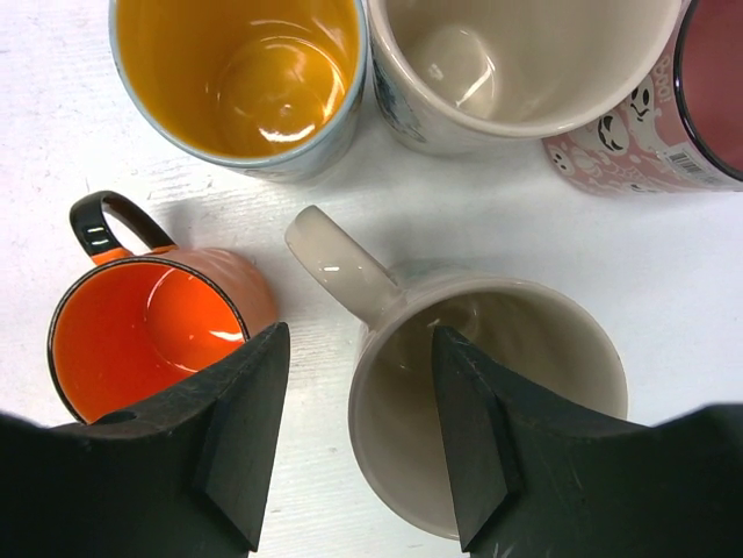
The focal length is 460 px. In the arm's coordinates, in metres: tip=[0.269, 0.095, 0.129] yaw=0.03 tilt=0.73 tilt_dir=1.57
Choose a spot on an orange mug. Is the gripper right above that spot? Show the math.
Orange mug: pixel (143, 322)
Going straight down, the gripper lands at: (360, 335)
Offset right in the image ≈ -0.124 m
Offset up in the image ≈ -0.022 m (measured in the arm's xy plane; from this camera angle, the point appears above the landing spot)
Image right, in the arm's axes = (cos(yaw), sin(yaw)) = (cos(0.03), sin(0.03)) = (1.000, 0.030)
Image up, in the arm's axes = (-sin(yaw), cos(yaw)) = (-0.030, 1.000)
Move = offset right · image right + offset up · image up = -0.124 · (1.000, 0.030) + (-0.022) · (-0.030, 1.000) = (-0.123, -0.026) m
Target = tip + move = (0.269, 0.095) + (-0.123, -0.026) = (0.146, 0.069) m
Distance to move = √((-0.123)² + (-0.026)²) = 0.126 m
Lined up (within 0.02 m)? 0.126 ≥ 0.02, so no
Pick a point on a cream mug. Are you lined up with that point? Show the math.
Cream mug: pixel (406, 438)
Going straight down, the gripper lands at: (360, 335)
Offset right in the image ≈ 0.021 m
Offset up in the image ≈ -0.056 m
Image right, in the arm's axes = (cos(yaw), sin(yaw)) = (cos(0.03), sin(0.03)) = (1.000, 0.030)
Image up, in the arm's axes = (-sin(yaw), cos(yaw)) = (-0.030, 1.000)
Move = offset right · image right + offset up · image up = 0.021 · (1.000, 0.030) + (-0.056) · (-0.030, 1.000) = (0.023, -0.055) m
Target = tip + move = (0.269, 0.095) + (0.023, -0.055) = (0.292, 0.040) m
Distance to move = √(0.023² + (-0.055)²) = 0.060 m
Lined up (within 0.02 m)? 0.060 ≥ 0.02, so no
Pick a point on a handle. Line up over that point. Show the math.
Handle: pixel (339, 264)
Going straight down, the gripper lands at: (360, 335)
Offset right in the image ≈ -0.006 m
Offset up in the image ≈ 0.022 m
Image right, in the arm's axes = (cos(yaw), sin(yaw)) = (cos(0.03), sin(0.03)) = (1.000, 0.030)
Image up, in the arm's axes = (-sin(yaw), cos(yaw)) = (-0.030, 1.000)
Move = offset right · image right + offset up · image up = -0.006 · (1.000, 0.030) + 0.022 · (-0.030, 1.000) = (-0.007, 0.022) m
Target = tip + move = (0.269, 0.095) + (-0.007, 0.022) = (0.262, 0.117) m
Distance to move = √((-0.007)² + 0.022²) = 0.023 m
Lined up before the move (within 0.02 m)? 0.023 ≥ 0.02, so no
